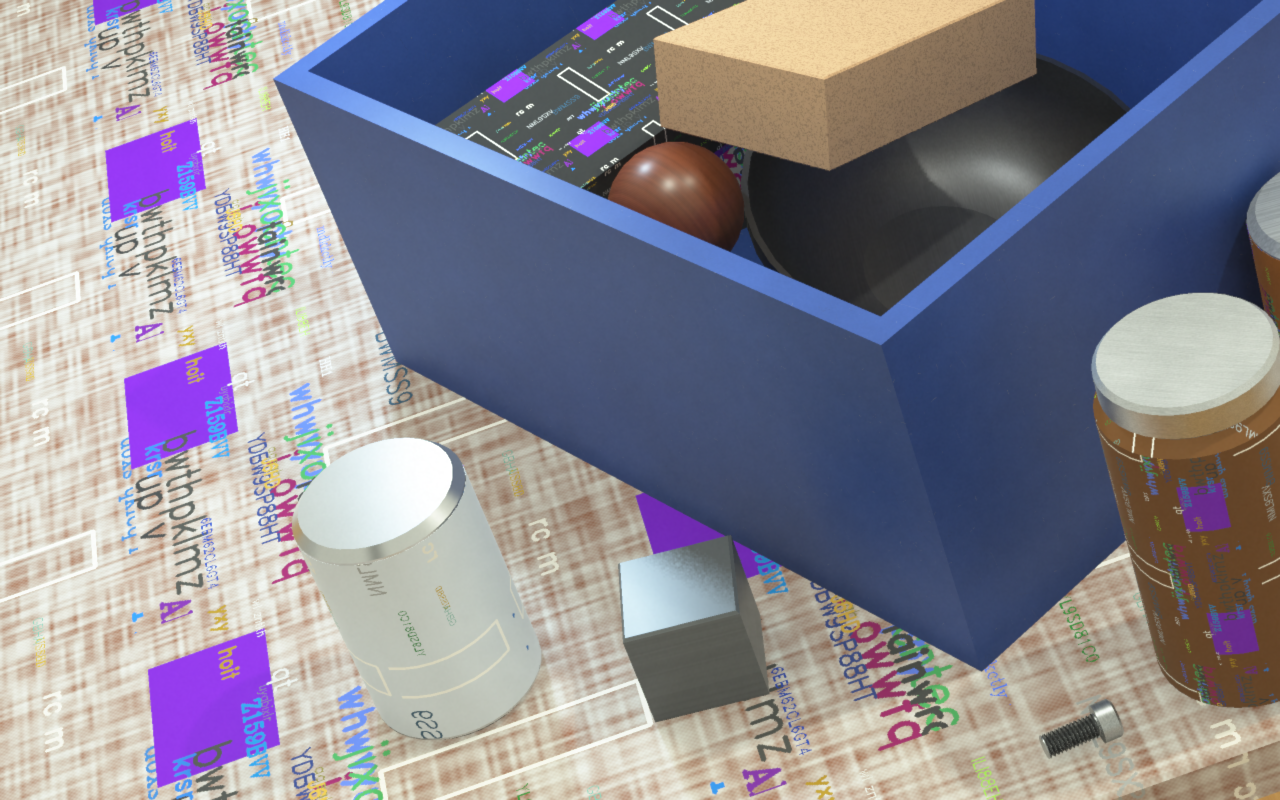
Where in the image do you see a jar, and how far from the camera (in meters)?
(1199, 486), 1.064 meters

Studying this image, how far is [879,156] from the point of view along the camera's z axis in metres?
1.403

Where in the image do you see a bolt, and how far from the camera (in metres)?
[1084, 729], 1.141 metres

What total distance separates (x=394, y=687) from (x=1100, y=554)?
0.961 ft

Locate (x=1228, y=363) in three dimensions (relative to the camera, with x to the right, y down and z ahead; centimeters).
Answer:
(20.7, -1.3, 105.9)

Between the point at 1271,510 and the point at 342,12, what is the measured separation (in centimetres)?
84.0

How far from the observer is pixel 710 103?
4.219ft

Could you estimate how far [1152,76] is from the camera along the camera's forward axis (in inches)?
54.14

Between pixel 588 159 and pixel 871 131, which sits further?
pixel 588 159

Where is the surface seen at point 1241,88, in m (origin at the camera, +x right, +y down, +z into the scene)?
(0.236, -0.122, 1.183)

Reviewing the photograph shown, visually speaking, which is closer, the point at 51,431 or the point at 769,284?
the point at 769,284

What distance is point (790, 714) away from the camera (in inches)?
47.58

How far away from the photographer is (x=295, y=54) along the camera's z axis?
174.3 centimetres

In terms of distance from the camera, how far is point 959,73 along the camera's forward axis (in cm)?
129.6

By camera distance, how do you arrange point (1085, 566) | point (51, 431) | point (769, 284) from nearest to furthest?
point (769, 284) → point (1085, 566) → point (51, 431)

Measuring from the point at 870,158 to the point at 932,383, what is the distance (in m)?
0.301

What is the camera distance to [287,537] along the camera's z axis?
1393mm

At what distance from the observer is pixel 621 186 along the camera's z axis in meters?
1.305

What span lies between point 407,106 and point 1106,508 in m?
0.402
